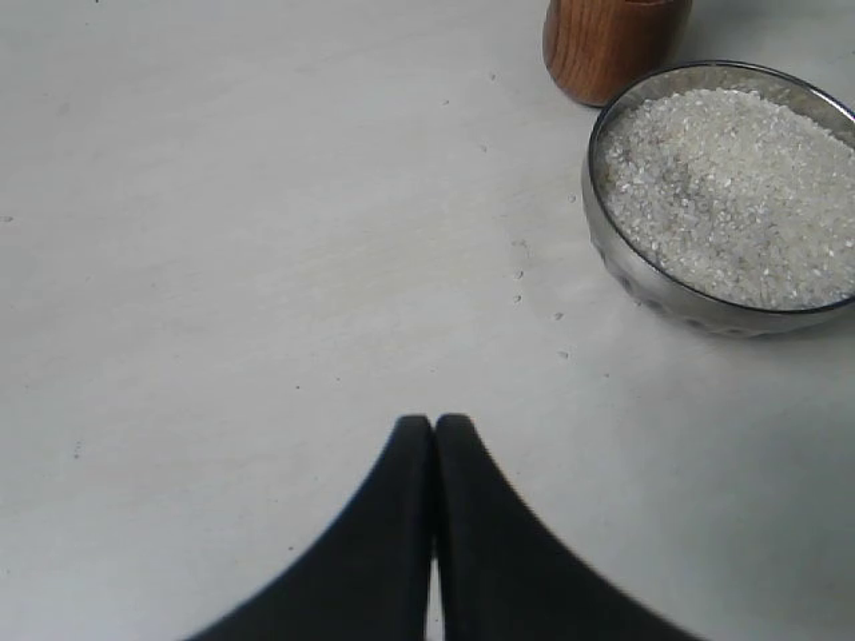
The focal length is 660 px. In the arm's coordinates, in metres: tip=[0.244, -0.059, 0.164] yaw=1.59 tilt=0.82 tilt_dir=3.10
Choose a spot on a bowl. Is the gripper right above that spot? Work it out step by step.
Bowl: at (714, 314)
Where the gripper would land: (400, 551)
Offset right in the image ≈ 0.126 m
Offset up in the image ≈ 0.088 m
Image right, in the arm's axes = (cos(yaw), sin(yaw)) = (cos(1.59), sin(1.59)) = (-0.019, 1.000)
Image up, in the arm's axes = (-sin(yaw), cos(yaw)) = (-1.000, -0.019)
Move = offset right × image right + offset up × image up = 0.126 × (-0.019, 1.000) + 0.088 × (-1.000, -0.019) = (-0.090, 0.124) m
New position = tip + move = (0.244, -0.059) + (-0.090, 0.124) = (0.154, 0.065) m
Length of the move = √((-0.090)² + 0.124²) = 0.153 m
Lined up (within 0.02 m)? 0.153 ≥ 0.02, so no
